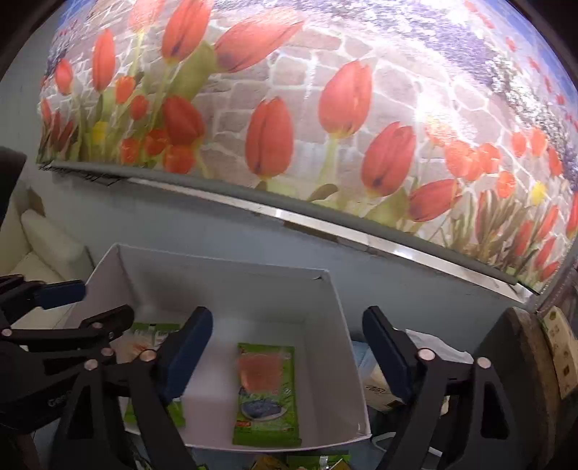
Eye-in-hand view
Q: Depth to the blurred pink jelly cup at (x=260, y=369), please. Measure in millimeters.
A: It's 250 mm away.
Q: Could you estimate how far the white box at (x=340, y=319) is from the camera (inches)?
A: Roughly 8.7 in.
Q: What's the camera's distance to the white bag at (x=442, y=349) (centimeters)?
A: The white bag at (x=442, y=349) sits about 17.9 cm away.
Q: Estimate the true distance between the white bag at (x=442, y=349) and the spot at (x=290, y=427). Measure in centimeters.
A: Best guess: 19.1 cm.
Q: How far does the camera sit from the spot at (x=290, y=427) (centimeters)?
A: Depth: 19.4 cm.
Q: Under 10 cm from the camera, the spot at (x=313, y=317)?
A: no
